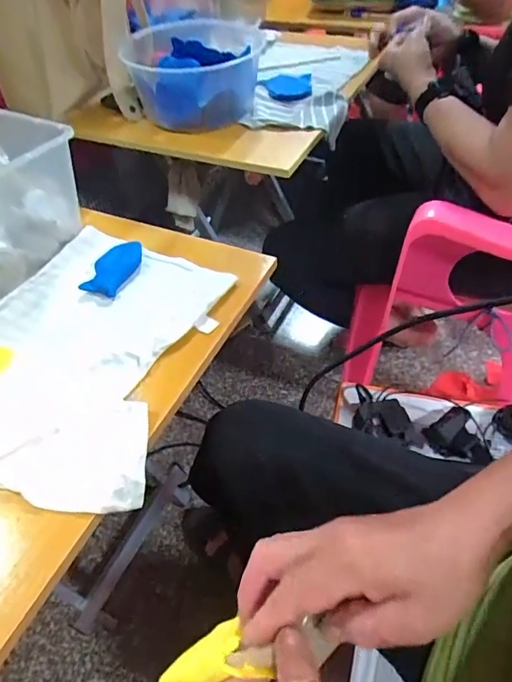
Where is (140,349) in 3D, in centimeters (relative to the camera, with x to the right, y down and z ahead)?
(-12.1, 0.9, 48.4)

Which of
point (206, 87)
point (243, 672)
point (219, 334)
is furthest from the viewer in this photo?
point (206, 87)

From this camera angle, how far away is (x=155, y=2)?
1333 millimetres

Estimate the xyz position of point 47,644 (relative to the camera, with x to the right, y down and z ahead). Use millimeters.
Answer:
(-340, 495, 750)

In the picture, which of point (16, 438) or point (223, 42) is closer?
point (16, 438)

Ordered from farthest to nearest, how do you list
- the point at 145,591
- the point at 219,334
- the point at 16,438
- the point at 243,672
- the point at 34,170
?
1. the point at 145,591
2. the point at 34,170
3. the point at 219,334
4. the point at 16,438
5. the point at 243,672

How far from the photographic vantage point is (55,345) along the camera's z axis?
1.658 feet

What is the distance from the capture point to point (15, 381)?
18.44 inches

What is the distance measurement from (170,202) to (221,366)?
386mm

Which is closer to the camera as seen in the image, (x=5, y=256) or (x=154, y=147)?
(x=5, y=256)

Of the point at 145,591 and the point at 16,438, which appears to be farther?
the point at 145,591

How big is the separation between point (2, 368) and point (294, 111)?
0.602 m

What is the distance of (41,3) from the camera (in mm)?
717

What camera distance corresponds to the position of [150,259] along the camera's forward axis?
59.4 centimetres

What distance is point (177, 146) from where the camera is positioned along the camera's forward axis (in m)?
0.715

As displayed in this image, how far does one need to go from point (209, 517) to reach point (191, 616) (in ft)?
0.550

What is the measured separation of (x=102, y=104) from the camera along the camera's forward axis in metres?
0.822

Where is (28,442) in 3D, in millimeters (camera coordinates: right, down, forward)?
(-209, 94, 423)

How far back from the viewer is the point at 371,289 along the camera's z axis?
869 millimetres

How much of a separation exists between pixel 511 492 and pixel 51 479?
35.5 centimetres

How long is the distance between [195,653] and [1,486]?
232mm

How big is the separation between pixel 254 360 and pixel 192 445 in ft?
0.820

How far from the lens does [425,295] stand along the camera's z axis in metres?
0.777
